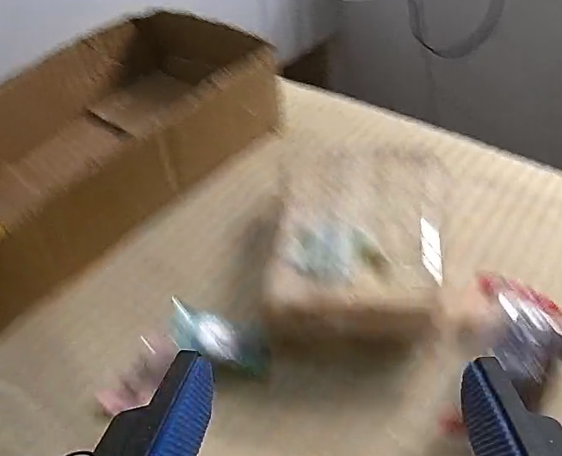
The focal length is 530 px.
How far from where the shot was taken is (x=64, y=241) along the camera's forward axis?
0.273m

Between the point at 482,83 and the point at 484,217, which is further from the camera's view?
the point at 482,83

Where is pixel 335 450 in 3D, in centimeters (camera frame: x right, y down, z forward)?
(2.2, 9.4, 21.0)

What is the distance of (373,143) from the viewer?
35.1 centimetres

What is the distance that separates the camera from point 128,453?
8.0 centimetres

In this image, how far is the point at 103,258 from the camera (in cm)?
30.3

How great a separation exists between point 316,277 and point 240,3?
0.481m

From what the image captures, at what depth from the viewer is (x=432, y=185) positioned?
0.851 feet

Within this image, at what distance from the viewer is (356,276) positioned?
234 mm

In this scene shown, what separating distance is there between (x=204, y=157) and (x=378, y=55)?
0.508 metres

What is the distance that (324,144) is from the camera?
1.175 feet

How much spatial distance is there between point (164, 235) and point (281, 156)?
0.097 meters

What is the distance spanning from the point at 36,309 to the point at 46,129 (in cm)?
18.4

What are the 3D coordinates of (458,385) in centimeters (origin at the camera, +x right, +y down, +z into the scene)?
(7.9, 7.1, 22.3)

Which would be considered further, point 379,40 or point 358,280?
point 379,40

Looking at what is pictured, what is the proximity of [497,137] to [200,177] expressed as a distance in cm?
51.1

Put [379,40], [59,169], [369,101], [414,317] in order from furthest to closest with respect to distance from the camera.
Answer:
[369,101] → [379,40] → [59,169] → [414,317]

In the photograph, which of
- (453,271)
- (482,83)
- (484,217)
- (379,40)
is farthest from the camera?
(379,40)

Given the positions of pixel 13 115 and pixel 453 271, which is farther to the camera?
pixel 13 115

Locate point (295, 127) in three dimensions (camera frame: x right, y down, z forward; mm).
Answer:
(10, -72, 375)

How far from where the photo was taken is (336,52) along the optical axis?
79.9 centimetres

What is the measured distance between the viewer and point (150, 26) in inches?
16.84

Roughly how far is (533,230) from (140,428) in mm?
260
